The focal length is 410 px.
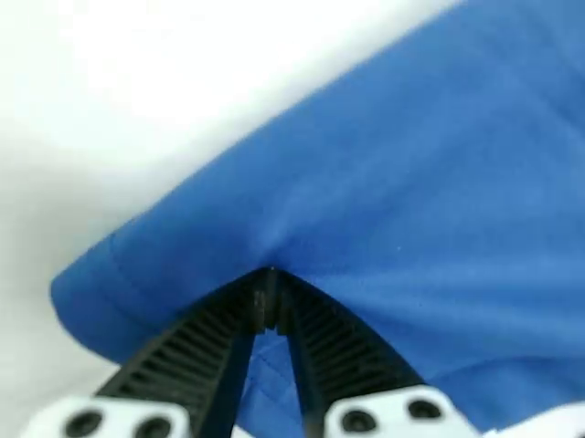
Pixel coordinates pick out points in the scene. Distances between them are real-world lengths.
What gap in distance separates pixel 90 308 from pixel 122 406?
55 millimetres

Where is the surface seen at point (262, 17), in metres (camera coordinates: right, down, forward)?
(-0.007, -0.048, 0.099)

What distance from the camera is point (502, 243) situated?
0.130 meters

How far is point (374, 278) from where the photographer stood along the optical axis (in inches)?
5.09

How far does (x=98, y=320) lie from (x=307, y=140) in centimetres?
8.1

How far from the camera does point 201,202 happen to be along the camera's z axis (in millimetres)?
115

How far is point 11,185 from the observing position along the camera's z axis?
0.349ft

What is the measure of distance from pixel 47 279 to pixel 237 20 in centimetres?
8.9

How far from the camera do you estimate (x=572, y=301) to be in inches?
5.37

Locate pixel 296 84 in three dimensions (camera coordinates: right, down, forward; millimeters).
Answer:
(1, -35, 107)

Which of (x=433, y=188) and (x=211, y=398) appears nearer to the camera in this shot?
(x=211, y=398)

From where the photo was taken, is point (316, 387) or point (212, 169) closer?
point (316, 387)

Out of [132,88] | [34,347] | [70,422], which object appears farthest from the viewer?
[34,347]

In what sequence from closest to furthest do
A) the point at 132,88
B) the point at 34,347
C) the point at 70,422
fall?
the point at 70,422 → the point at 132,88 → the point at 34,347

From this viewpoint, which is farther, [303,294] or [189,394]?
[303,294]

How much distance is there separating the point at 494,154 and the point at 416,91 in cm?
3.1

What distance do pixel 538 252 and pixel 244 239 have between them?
0.093m

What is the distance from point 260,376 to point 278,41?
103mm

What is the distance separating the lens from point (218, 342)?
0.095 m

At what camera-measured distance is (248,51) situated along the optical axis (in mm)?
101

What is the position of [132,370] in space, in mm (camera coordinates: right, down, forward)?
(-33, 31, 85)

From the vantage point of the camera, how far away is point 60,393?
0.137m

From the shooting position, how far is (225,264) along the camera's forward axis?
4.79 inches
